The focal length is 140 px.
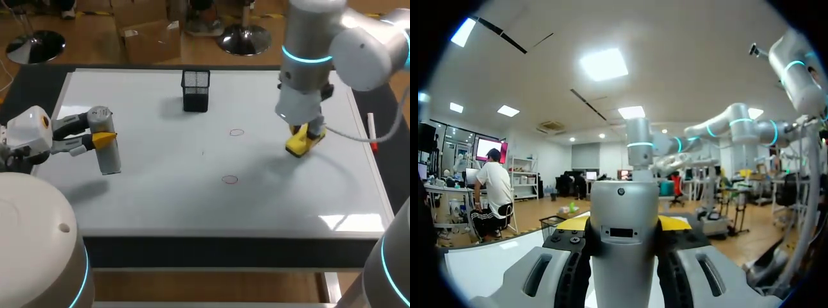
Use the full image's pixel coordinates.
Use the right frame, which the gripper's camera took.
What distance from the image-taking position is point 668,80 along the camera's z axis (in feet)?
6.856

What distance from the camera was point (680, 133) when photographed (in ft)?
15.343

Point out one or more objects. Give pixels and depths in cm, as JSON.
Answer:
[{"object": "grey cylindrical probe", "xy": [623, 250], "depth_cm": 7.0}]

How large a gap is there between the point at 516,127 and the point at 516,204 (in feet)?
8.848

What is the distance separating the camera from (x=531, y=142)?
427.1cm

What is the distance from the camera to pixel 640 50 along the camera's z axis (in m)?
1.430

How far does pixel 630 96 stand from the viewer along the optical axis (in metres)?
2.692

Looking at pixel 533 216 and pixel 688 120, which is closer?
pixel 533 216

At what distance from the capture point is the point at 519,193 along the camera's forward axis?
3.472 meters

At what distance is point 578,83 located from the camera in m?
2.125

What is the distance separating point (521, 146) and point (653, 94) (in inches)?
183.41

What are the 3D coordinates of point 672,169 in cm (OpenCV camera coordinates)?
(59.2, 13.9, 167.1)

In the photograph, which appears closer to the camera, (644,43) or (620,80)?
(644,43)

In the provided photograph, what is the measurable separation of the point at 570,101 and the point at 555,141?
3.226 m

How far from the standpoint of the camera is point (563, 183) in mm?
5217

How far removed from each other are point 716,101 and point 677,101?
3.257ft

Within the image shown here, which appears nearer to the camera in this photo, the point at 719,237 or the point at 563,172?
the point at 719,237

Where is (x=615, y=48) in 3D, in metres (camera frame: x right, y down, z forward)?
(-0.156, -1.502, 1.391)
